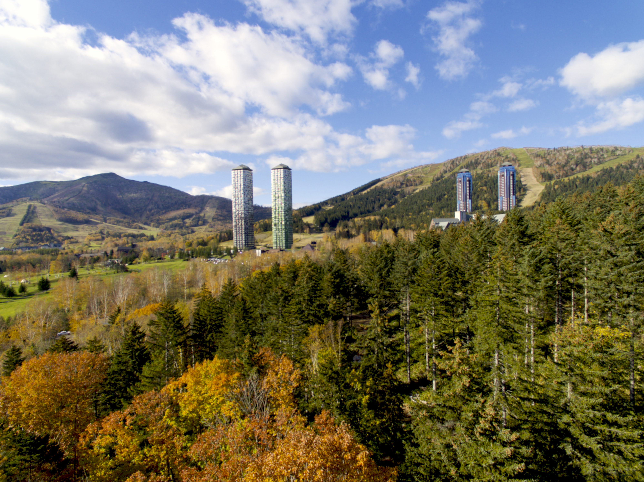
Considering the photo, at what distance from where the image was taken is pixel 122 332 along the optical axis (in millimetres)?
48250

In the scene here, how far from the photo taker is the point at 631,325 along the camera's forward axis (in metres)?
19.4

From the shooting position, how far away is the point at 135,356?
35719 mm

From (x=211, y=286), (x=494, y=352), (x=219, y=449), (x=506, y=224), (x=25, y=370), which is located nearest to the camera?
(x=219, y=449)

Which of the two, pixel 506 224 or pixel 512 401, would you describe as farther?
pixel 506 224

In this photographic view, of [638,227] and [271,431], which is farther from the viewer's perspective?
[638,227]

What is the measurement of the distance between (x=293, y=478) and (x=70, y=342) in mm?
46228

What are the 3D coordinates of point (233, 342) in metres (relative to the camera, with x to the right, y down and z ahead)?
(-11.35, 13.10, 36.75)

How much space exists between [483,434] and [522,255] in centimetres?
2160

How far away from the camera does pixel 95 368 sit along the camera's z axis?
106 feet

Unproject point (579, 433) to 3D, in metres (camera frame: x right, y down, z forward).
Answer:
(14.12, 10.59, 15.65)

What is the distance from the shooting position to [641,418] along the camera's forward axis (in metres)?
15.5

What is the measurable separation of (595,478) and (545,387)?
14.4 ft

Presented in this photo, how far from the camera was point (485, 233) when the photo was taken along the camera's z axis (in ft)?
142

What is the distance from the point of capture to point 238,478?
461 inches

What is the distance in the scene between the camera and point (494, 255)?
1230 inches

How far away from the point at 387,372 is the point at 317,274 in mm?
27392

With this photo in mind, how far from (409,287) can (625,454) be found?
22654 millimetres

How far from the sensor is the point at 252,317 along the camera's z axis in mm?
41844

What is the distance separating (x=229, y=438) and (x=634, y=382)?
2595cm

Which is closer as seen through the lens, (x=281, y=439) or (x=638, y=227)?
(x=281, y=439)

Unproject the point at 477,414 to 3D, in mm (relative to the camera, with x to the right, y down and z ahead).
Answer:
(8485, 9468, 15500)

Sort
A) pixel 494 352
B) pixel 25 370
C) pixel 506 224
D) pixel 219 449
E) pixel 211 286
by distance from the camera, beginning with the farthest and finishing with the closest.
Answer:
pixel 211 286, pixel 506 224, pixel 25 370, pixel 494 352, pixel 219 449
